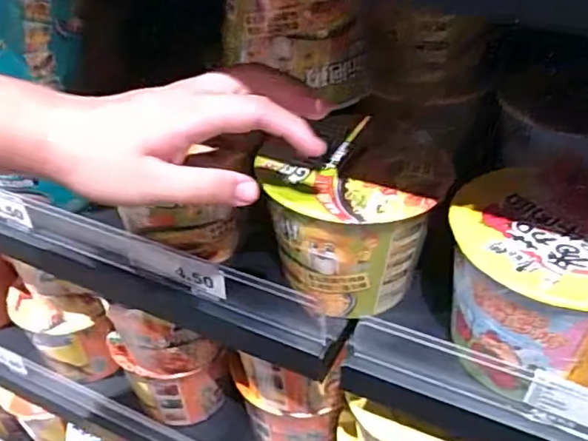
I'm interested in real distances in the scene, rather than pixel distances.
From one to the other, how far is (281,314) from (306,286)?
31 mm

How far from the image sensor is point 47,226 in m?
0.525

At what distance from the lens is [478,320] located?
0.367 m

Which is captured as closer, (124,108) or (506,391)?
(124,108)

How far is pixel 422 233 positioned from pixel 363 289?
0.190 ft

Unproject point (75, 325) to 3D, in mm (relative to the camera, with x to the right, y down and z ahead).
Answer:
(-241, 116, 656)

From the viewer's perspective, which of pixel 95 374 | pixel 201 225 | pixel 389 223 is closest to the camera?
pixel 389 223

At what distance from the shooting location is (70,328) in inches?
25.79

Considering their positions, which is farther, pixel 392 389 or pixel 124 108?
pixel 392 389

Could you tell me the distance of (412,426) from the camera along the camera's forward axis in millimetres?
444

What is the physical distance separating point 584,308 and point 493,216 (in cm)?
8.1

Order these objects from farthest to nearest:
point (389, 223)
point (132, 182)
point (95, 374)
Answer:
point (95, 374), point (389, 223), point (132, 182)

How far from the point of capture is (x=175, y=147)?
0.334m

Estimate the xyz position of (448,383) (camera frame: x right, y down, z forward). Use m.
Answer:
(0.103, 0.109, 0.396)

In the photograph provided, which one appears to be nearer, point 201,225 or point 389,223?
point 389,223

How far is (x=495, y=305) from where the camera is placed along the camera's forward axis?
13.60 inches

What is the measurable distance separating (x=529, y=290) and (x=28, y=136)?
0.935 ft

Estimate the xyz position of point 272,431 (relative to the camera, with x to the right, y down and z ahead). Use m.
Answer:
(-0.022, 0.216, 0.609)

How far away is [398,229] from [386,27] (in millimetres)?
188

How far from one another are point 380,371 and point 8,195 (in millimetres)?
347

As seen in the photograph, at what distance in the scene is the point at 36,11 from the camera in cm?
43.4

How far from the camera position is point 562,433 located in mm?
365

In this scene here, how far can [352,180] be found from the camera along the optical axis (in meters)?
0.398
